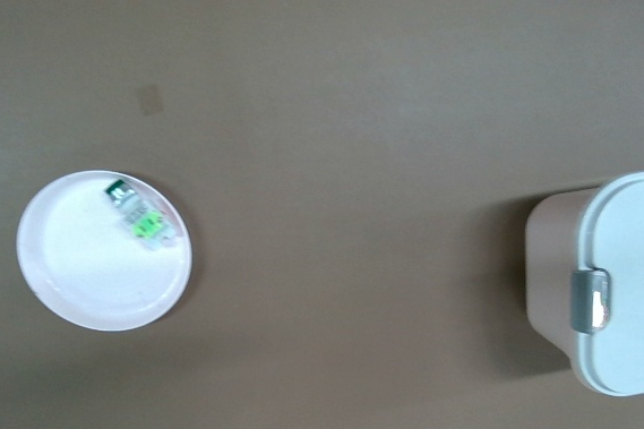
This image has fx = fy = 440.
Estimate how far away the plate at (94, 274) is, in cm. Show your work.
True size ≈ 18.7 cm
Edge pixels: (17, 250), (190, 250)
Apparent size = 190 − 17 = 173 px
Distance = focal length × true size / apparent size = 440 × 18.7 / 173 = 47.6 cm
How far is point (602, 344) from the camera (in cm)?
44.0
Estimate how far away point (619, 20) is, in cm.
52.9
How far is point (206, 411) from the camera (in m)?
0.573
